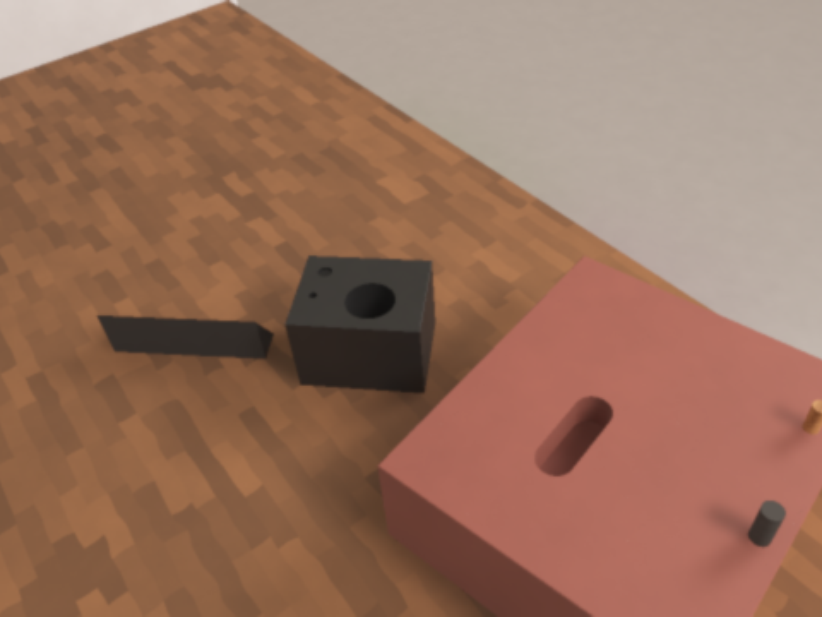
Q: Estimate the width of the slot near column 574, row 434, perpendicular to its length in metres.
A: 0.02
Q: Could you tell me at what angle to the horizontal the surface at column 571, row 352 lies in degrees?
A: 0
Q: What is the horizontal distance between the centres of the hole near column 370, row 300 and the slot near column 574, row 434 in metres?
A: 0.18
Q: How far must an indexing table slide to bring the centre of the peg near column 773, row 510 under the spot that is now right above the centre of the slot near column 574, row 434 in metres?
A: 0.10
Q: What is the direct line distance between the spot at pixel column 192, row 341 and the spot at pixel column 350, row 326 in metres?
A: 0.14
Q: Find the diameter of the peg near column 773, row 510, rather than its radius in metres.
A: 0.01
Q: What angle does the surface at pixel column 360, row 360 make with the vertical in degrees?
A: 0
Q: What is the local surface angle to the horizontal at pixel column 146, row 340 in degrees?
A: 90
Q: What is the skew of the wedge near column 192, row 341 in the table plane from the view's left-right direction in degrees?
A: 7
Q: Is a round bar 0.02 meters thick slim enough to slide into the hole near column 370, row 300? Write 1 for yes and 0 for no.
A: 1
